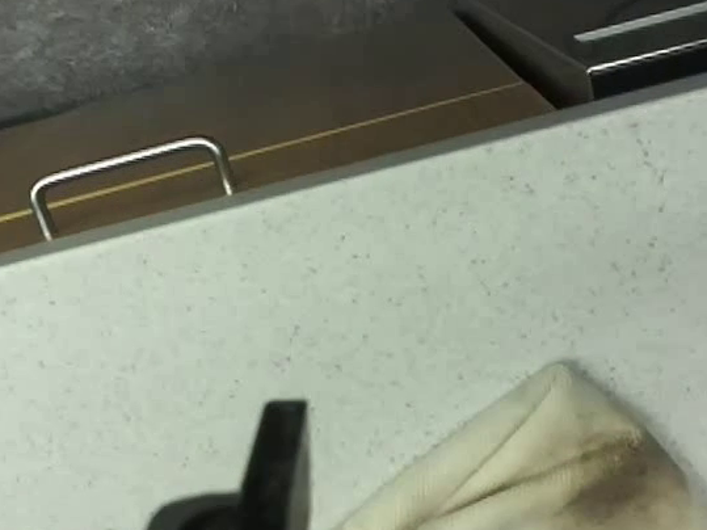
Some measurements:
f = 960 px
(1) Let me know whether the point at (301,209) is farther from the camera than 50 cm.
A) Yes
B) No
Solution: B
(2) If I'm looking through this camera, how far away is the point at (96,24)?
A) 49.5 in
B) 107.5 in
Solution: A
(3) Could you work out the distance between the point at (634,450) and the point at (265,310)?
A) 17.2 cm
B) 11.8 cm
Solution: A
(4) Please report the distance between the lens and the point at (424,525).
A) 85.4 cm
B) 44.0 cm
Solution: B
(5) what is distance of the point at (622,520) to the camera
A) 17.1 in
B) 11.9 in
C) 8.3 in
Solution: A
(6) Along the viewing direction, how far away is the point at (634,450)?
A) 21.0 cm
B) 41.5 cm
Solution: B
